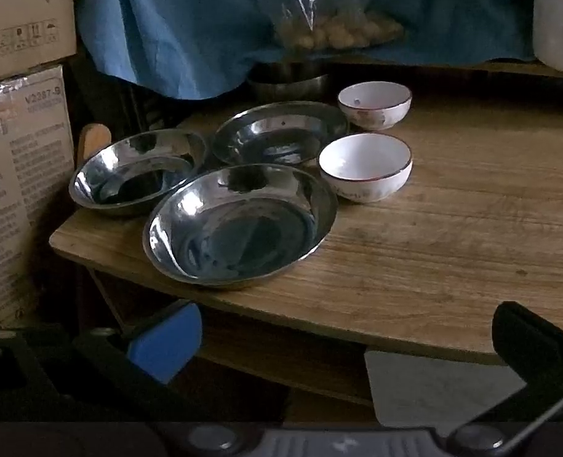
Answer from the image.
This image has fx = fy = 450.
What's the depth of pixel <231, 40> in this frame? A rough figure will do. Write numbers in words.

six hundred one millimetres

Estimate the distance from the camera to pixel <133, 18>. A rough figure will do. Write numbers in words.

five hundred twenty-seven millimetres

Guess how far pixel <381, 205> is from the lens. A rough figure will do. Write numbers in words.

three hundred ninety-nine millimetres

